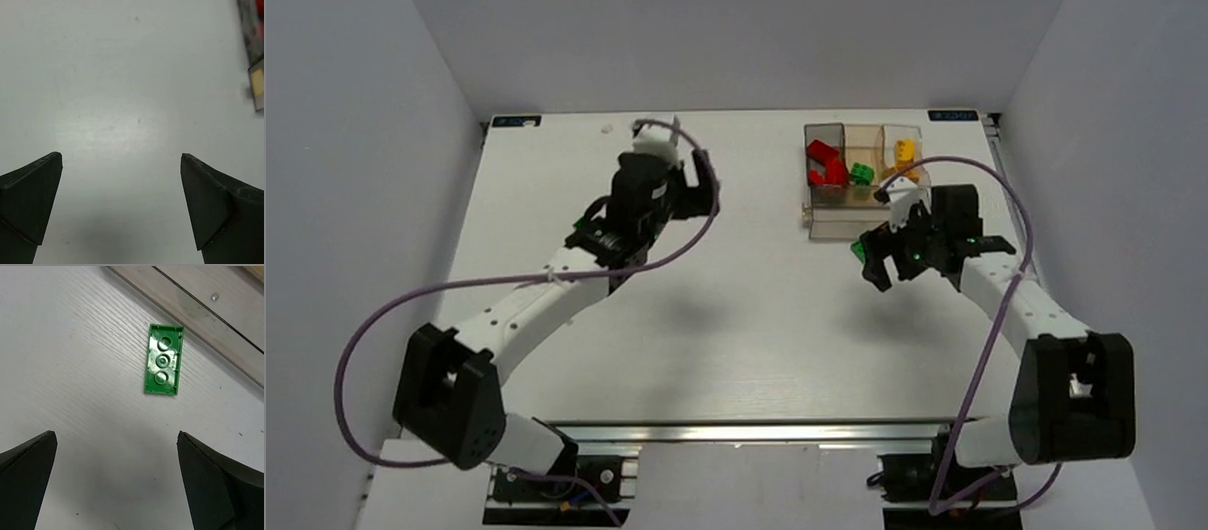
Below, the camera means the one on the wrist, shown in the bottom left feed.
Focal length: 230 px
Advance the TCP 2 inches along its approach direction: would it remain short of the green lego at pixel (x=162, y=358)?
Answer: yes
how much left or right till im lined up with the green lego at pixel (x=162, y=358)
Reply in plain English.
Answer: I'd say 1.6 inches to the right.
